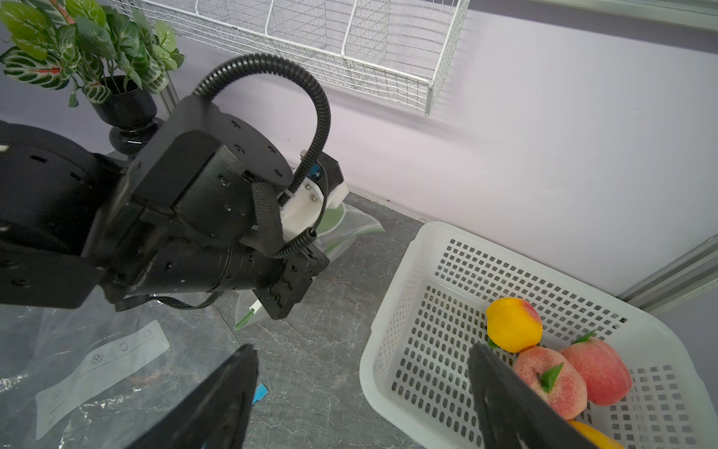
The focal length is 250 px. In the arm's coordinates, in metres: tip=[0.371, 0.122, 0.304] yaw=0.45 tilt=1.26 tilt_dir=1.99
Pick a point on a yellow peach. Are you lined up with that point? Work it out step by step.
Yellow peach: pixel (514, 324)
Spot straight below the gripper: below the picture
Gap right in the picture ≈ 0.228 m
Gap up in the picture ≈ 0.121 m
Picture right, in the arm's axes = (cos(yaw), sin(yaw)) = (cos(0.45), sin(0.45)) = (0.900, 0.435)
Picture up, in the arm's axes = (-sin(yaw), cos(yaw)) = (-0.435, 0.900)
Move = gap right * picture right + gap up * picture up = 0.228 * (0.900, 0.435) + 0.121 * (-0.435, 0.900) = (0.153, 0.208) m
Goal = tip + move = (0.371, 0.122) + (0.153, 0.208) = (0.524, 0.330) m
Length of the move = sqrt(0.153^2 + 0.208^2) = 0.258 m
Lined up (within 0.02 m)? 0.258 >= 0.02, so no
